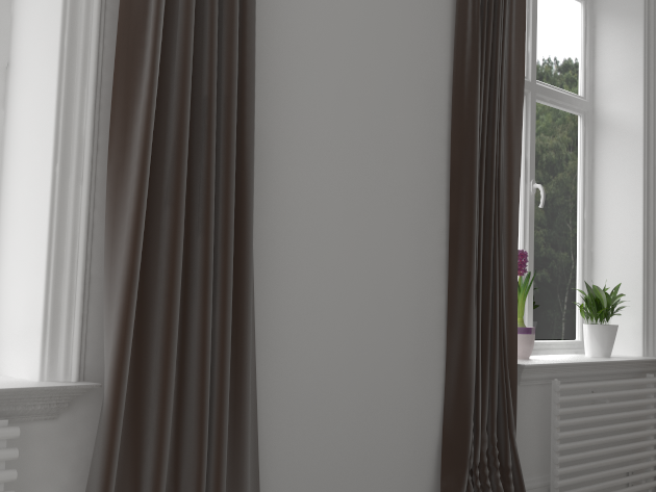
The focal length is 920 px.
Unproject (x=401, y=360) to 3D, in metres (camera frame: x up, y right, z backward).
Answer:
(-0.40, 0.25, -3.20)

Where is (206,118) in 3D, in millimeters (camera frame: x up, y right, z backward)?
(339, -320, -2442)

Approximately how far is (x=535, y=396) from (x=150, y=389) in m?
1.95

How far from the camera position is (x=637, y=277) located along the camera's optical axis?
179 inches

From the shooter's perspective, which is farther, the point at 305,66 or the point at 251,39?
the point at 305,66

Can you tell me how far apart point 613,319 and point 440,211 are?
170 cm

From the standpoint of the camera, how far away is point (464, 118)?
133 inches

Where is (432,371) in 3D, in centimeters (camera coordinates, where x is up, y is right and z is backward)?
(-45, 38, -332)

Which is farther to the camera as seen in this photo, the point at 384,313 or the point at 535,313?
the point at 535,313

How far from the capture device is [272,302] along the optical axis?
2795 mm

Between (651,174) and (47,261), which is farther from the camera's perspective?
(651,174)

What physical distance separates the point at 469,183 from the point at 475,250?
0.25m

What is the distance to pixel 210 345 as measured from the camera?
2.41 m

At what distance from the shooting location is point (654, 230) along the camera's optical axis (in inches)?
180

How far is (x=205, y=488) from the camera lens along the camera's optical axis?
2.42 metres

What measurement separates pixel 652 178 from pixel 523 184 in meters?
0.73

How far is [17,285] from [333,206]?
1021mm

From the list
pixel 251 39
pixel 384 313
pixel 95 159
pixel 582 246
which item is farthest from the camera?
pixel 582 246

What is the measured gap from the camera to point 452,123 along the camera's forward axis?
11.1 ft

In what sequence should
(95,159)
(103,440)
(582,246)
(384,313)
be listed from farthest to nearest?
(582,246) → (384,313) → (95,159) → (103,440)

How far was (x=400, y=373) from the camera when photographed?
10.5ft

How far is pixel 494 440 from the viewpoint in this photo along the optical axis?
134 inches

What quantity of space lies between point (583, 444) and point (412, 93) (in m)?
1.66
